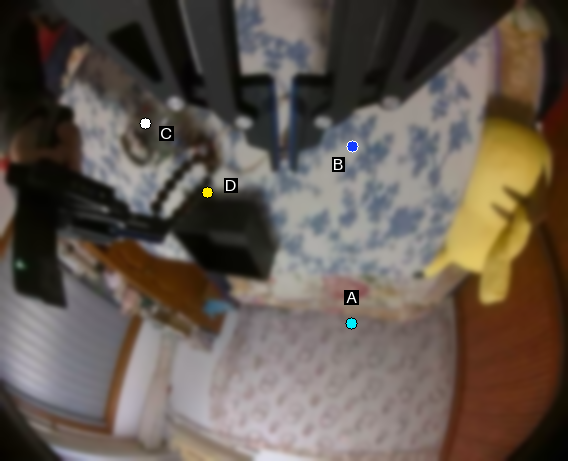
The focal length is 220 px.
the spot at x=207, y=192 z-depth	30 centimetres
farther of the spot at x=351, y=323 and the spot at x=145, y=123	the spot at x=351, y=323
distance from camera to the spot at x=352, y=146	20 centimetres
